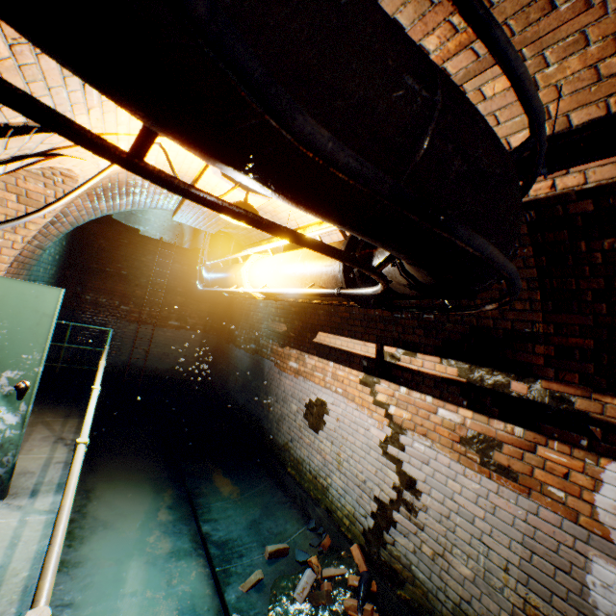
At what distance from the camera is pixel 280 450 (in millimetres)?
5883

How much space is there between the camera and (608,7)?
128 cm

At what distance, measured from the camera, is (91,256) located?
350 inches

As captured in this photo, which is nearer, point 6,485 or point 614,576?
point 614,576

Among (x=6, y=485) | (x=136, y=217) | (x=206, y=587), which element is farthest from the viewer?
(x=136, y=217)

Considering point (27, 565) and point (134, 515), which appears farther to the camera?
point (134, 515)

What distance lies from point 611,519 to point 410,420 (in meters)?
1.75

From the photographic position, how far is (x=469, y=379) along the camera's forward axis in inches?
120

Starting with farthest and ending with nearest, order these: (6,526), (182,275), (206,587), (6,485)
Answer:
(182,275) > (206,587) > (6,485) > (6,526)

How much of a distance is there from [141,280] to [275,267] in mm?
8093

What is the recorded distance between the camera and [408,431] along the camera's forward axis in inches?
141

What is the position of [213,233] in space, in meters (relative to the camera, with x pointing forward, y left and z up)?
(6.28, 1.93, 1.52)

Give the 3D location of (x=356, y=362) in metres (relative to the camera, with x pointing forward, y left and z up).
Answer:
(4.55, -0.72, -0.80)

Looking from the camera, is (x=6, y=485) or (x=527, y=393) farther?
(x=6, y=485)

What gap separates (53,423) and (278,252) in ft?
14.6

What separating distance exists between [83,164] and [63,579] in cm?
435

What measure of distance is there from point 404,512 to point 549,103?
3822 millimetres

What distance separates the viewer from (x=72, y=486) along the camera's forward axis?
1544 millimetres

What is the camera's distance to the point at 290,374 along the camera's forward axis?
243 inches

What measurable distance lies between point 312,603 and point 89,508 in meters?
3.44

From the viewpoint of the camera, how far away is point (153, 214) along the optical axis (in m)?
22.5

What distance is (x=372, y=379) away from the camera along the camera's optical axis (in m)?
4.20

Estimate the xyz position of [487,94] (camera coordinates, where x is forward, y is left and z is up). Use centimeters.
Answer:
(179, -104, 124)
